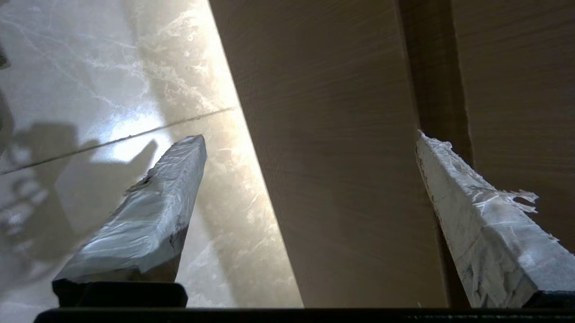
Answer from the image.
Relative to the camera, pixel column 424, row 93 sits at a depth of 175 millimetres.
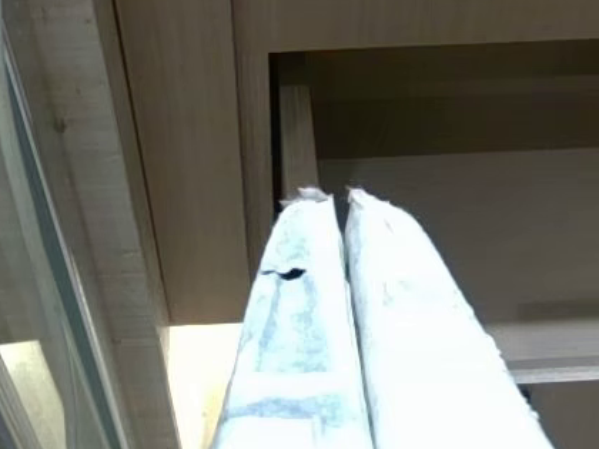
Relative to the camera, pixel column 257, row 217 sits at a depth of 584 millimetres.
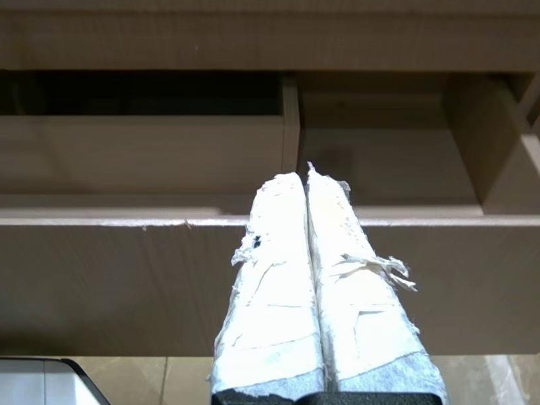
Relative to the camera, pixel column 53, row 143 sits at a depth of 504 millimetres.
